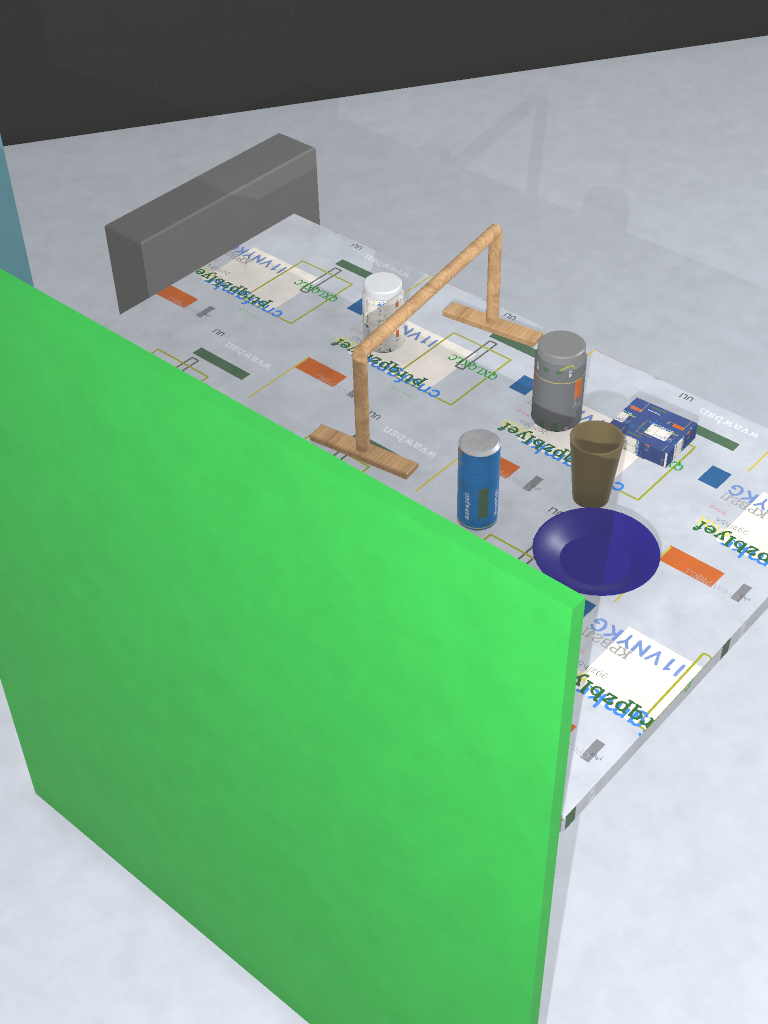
Would you say the spot at pixel (x=122, y=770) lies more than 5 metres from where the camera is? True or false?
Answer:
False.
Camera-to-can @ (x=478, y=479) range (meters)?
Answer:
Around 1.76 metres.
How far apart, point to point, are the jar @ (x=381, y=306) and the plate @ (x=596, y=551) (meters)?
Answer:
Around 0.52 metres.
what is distance of the spot at pixel (x=496, y=437) to the camera
Answer in meters.
Answer:
Around 1.76 metres.
Depth of the spot at pixel (x=89, y=153) minus depth of the plate @ (x=596, y=551) (meters)?
Answer:
Around 2.62 metres.
Is the spot at pixel (x=357, y=284) or is the spot at pixel (x=598, y=554) the farther one from the camera?
Answer:
The spot at pixel (x=357, y=284).
In terms of distance from the camera, does the jar @ (x=381, y=306) exceed the spot at pixel (x=383, y=238)? True or false?
Answer:
False.
